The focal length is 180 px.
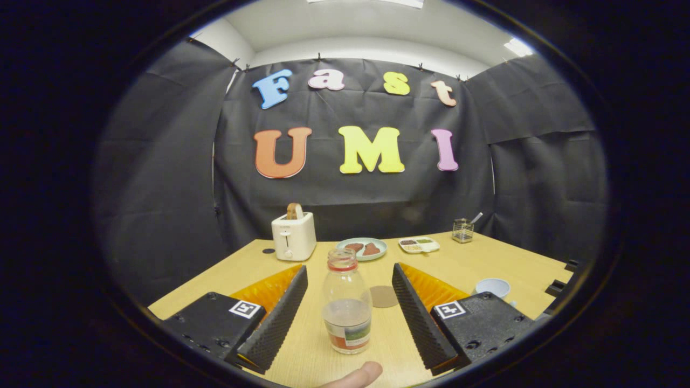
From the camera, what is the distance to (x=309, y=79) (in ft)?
2.75

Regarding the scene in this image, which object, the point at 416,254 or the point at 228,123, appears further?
the point at 228,123

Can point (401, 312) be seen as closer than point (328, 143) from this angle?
Yes

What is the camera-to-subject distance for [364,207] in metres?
0.86

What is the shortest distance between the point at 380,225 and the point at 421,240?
0.24 m

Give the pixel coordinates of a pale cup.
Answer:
(493, 287)

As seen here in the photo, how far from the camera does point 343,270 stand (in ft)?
0.57

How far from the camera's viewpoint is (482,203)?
936mm

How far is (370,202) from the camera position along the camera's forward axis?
860 millimetres

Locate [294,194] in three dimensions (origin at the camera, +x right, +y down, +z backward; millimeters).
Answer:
(-272, -34, -833)

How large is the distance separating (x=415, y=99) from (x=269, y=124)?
919 millimetres

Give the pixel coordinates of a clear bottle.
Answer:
(346, 304)

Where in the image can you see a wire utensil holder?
(462, 230)

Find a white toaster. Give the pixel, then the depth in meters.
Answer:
[294,236], 0.553 meters

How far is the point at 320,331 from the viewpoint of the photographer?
0.740ft

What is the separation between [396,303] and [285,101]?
1159 mm

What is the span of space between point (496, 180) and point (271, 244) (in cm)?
144.7

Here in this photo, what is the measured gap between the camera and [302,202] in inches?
32.84

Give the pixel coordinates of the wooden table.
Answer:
(485,264)

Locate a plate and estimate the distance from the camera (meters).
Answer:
(364, 241), 0.737 meters

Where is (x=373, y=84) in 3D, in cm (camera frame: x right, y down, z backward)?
(14.5, -84.2, -87.4)

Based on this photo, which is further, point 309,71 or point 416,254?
point 309,71

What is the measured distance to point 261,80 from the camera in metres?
0.80
